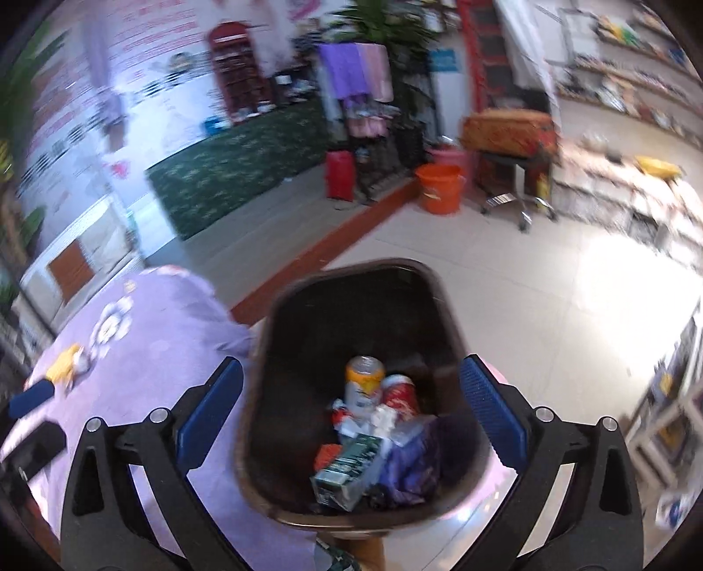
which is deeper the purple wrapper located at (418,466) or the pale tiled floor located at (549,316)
The pale tiled floor, by depth.

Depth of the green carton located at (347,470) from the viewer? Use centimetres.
Depth: 25.6 centimetres.

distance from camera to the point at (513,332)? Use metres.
Estimated at 0.841 metres.

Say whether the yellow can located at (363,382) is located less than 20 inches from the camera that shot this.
yep

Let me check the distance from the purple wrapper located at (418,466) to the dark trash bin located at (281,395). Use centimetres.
21.5 centimetres

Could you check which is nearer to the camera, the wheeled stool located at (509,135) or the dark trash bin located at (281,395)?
Closer: the dark trash bin

